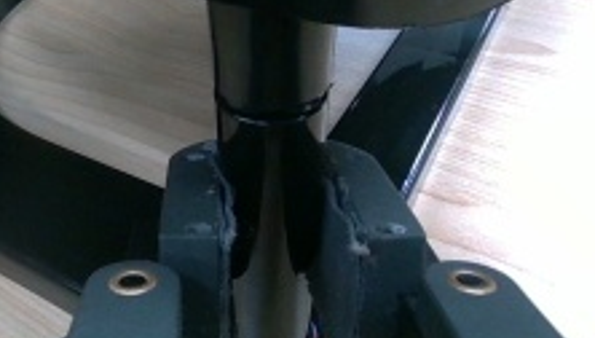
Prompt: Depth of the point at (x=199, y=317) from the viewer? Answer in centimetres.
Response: 7.6

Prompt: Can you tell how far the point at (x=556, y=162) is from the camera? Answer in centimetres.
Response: 18.9

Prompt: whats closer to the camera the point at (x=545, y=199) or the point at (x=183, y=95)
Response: point at (x=545, y=199)

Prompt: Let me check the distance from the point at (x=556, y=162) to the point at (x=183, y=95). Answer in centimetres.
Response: 12.3

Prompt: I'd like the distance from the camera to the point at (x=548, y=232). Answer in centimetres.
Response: 16.9

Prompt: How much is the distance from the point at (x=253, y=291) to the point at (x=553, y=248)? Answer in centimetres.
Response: 10.3

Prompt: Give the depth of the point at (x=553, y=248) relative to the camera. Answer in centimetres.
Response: 16.5

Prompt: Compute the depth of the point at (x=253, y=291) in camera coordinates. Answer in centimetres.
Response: 9.4

